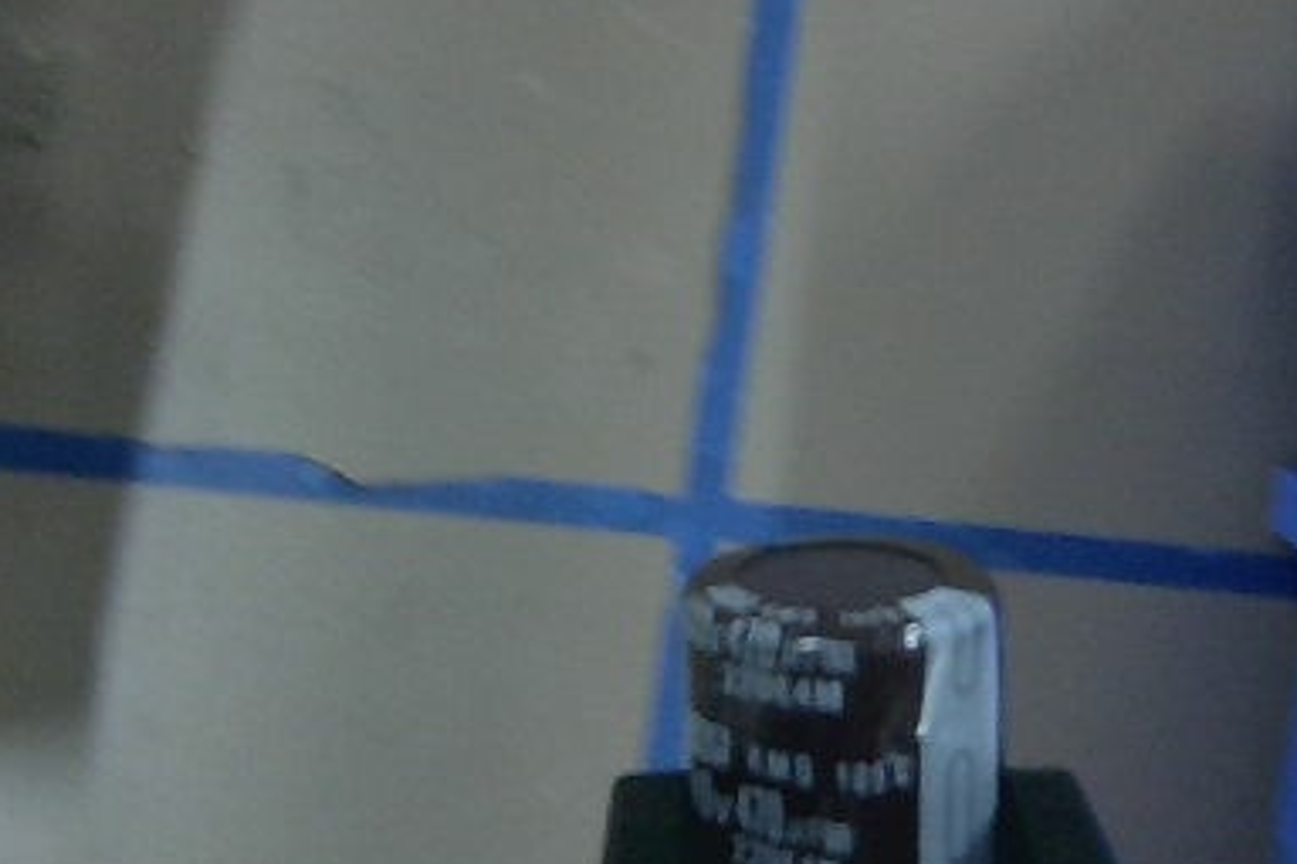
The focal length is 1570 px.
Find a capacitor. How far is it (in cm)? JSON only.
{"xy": [841, 659], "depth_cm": 13.5}
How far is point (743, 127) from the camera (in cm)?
32.6
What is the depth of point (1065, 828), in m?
0.14
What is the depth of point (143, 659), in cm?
32.8
